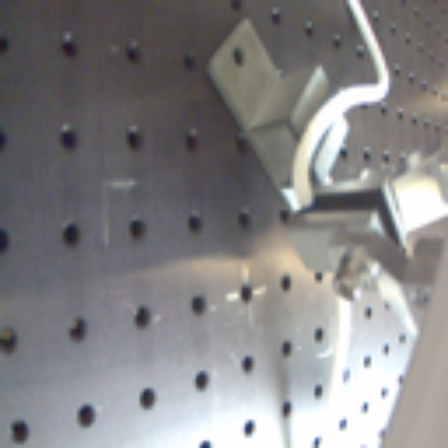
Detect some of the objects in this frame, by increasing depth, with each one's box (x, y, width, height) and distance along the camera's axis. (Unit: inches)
perforated metal panel: [0, 0, 448, 448], 5.3 in
metal bracket: [210, 21, 136, 168], 5.9 in
white cable: [290, 0, 98, 210], 6.2 in

